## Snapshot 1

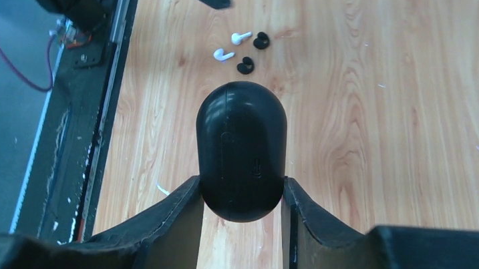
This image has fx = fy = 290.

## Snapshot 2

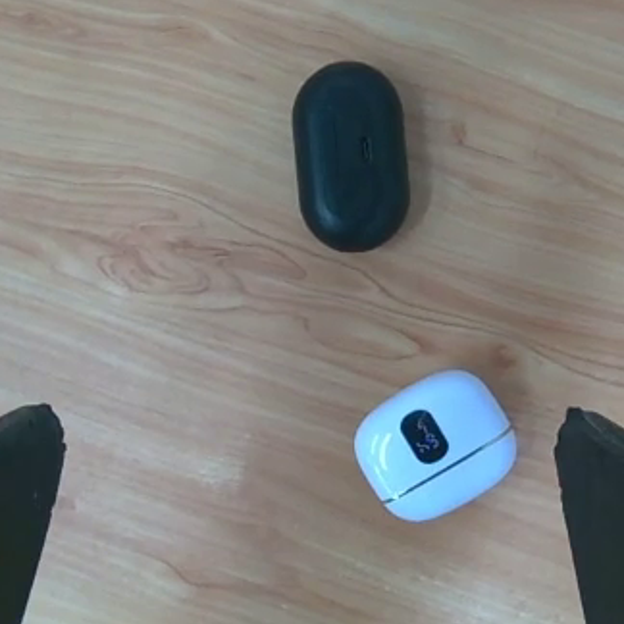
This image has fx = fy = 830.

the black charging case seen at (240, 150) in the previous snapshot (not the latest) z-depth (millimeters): 120
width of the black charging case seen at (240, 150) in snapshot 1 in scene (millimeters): 38
